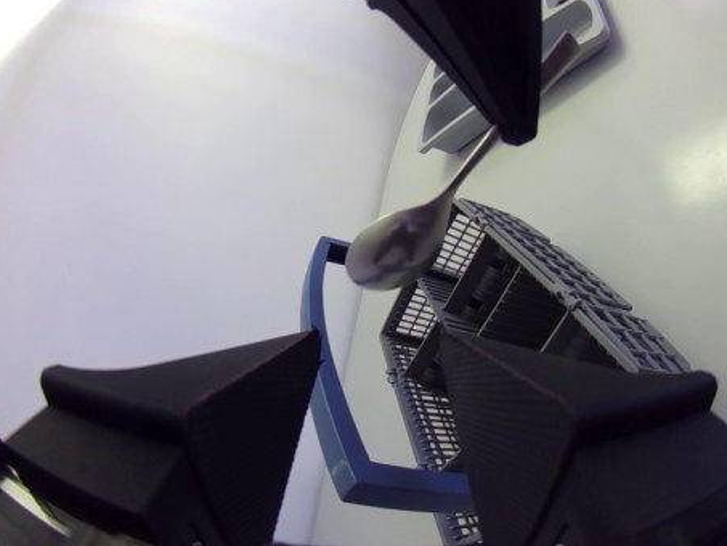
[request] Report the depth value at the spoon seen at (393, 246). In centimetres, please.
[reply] The spoon seen at (393, 246) sits about 12.1 cm away.
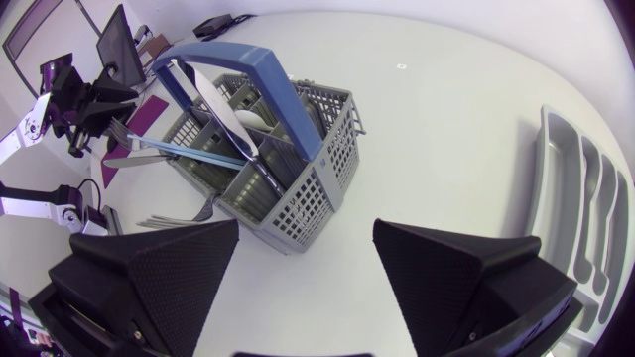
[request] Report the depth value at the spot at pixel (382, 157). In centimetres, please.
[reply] The spot at pixel (382, 157) sits about 29.3 cm away.
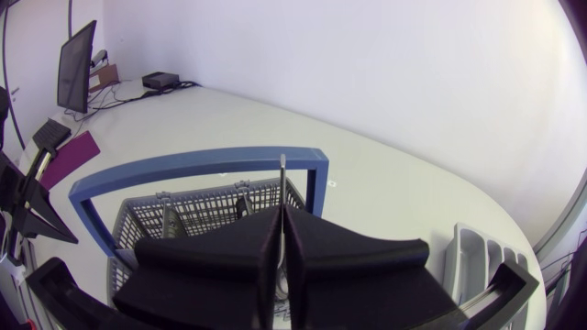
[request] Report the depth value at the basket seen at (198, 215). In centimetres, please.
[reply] The basket seen at (198, 215) sits about 24.9 cm away.
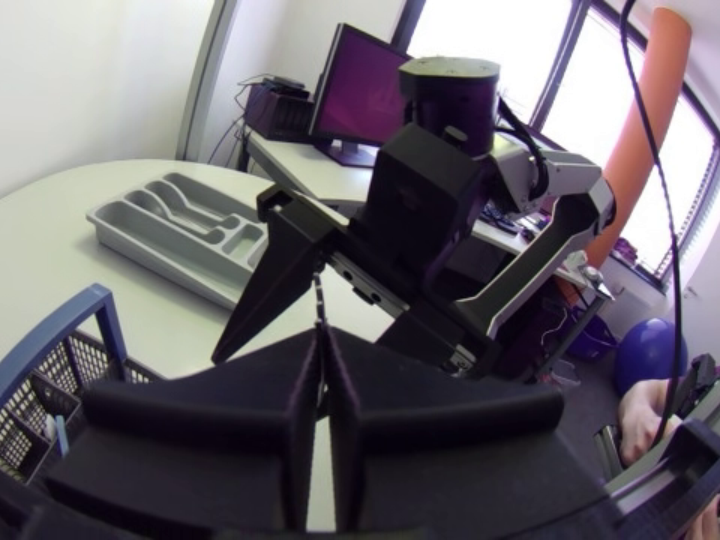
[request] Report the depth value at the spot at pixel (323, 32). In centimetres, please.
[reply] The spot at pixel (323, 32) sits about 168.4 cm away.
